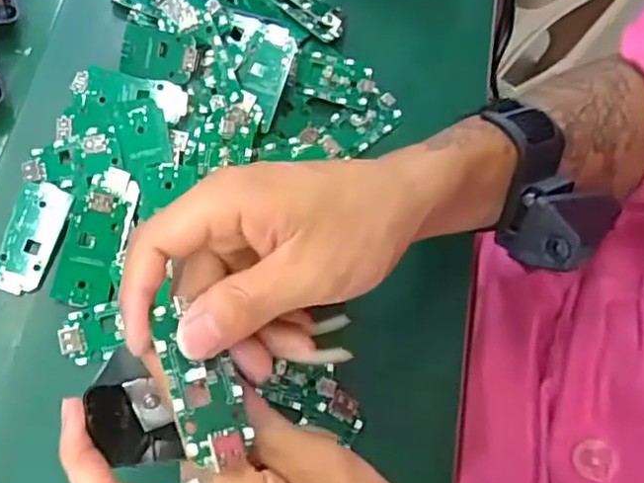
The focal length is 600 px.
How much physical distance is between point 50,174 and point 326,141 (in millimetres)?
173

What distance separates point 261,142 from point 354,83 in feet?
0.25

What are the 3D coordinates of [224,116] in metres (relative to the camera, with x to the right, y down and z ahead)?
(-0.059, -0.076, 0.354)

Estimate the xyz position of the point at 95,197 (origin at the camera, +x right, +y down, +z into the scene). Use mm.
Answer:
(-128, -25, 320)

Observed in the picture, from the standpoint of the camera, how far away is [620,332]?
42.8 centimetres

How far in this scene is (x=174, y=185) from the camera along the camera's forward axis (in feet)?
1.09

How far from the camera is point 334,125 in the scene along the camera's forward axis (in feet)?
1.31

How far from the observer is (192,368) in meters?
0.23

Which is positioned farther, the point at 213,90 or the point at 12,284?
the point at 213,90

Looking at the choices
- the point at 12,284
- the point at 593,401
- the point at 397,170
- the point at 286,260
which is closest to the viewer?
the point at 286,260

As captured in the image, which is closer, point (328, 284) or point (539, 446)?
point (328, 284)

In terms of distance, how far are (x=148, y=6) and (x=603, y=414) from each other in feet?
1.23

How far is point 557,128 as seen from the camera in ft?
1.09

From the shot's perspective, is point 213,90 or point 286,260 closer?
point 286,260

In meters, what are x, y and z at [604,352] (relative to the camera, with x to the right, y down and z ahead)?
(0.166, 0.064, 0.427)

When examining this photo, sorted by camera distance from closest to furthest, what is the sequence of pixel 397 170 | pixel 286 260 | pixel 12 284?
pixel 286 260, pixel 397 170, pixel 12 284

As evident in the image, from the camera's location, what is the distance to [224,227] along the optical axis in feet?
0.77

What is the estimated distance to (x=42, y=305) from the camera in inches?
12.49

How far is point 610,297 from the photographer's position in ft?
1.45

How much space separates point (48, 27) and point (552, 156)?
0.32m

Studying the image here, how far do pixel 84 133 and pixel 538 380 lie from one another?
327 millimetres

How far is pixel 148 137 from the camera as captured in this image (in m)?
0.33

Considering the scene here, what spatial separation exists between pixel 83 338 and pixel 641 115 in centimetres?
32.8
